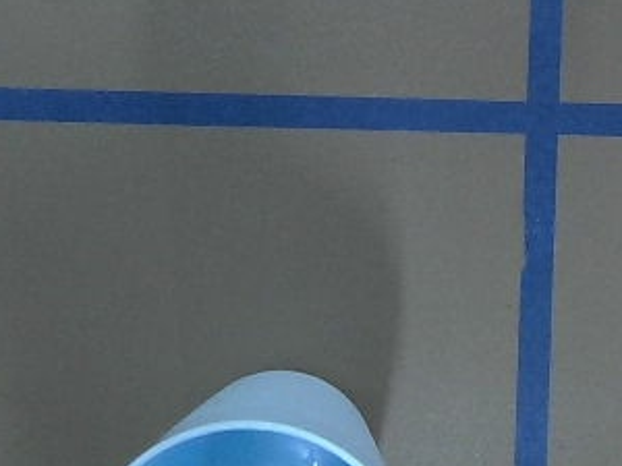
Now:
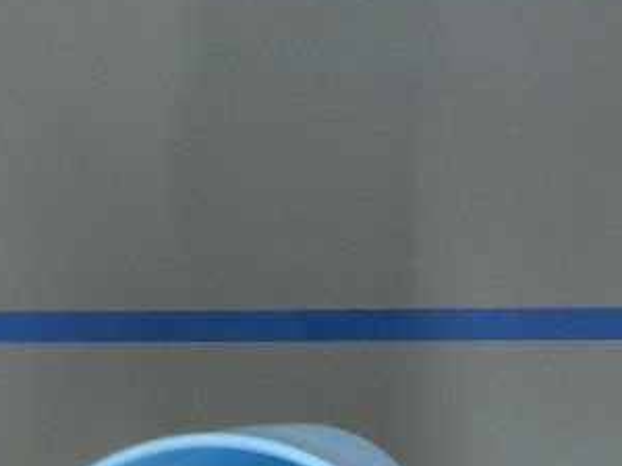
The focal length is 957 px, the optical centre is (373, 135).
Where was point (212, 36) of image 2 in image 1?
out of view
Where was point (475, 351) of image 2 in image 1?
[231, 134]
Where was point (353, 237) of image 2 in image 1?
[112, 14]
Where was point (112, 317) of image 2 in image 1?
out of view
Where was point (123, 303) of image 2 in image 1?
out of view
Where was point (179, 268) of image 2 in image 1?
out of view
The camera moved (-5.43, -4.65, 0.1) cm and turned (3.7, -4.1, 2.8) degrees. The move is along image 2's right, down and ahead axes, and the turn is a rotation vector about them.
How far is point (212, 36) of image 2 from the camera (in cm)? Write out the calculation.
Same point in image 1: out of view, so can't triangulate
Depth ≈ 30.6 cm
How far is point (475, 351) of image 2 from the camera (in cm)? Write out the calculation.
Same point in image 1: (231, 134)
Lens distortion: small
Corrected for the turn = (231, 134) rotated by (-3.7, 4.1, -2.8) degrees = (302, 201)
Parallax in x = 302 − 475 = -173 px
Pixels from centre = 302 − 373 = -71 px
Depth = (focal length × move right − pixels from centre × move ahead) / parallax = (957 × (-5.43) − (-71) × 0.1) / (-173) = (-5196.51 − (-7.1)) / (-173) = -5189.41 / (-173) = 30.0 cm
